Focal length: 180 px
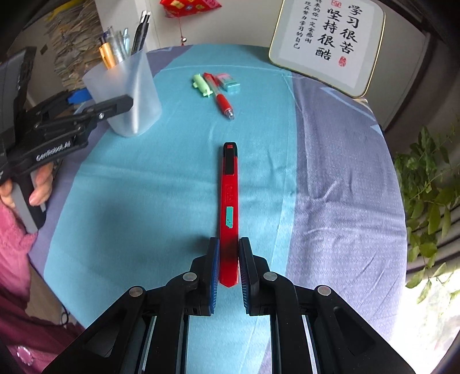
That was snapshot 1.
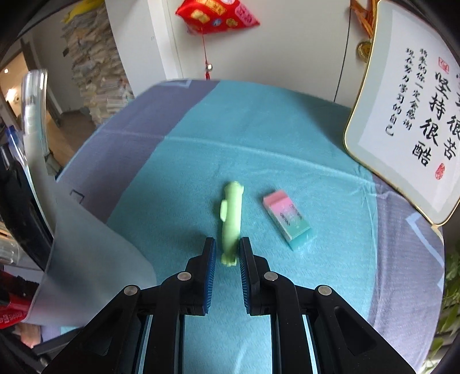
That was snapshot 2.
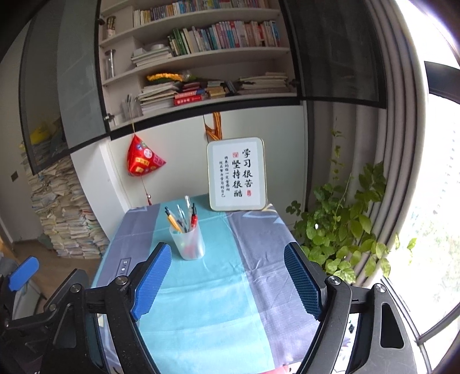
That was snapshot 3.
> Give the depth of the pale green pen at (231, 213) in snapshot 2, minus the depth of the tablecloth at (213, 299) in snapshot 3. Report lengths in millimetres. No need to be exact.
-189mm.
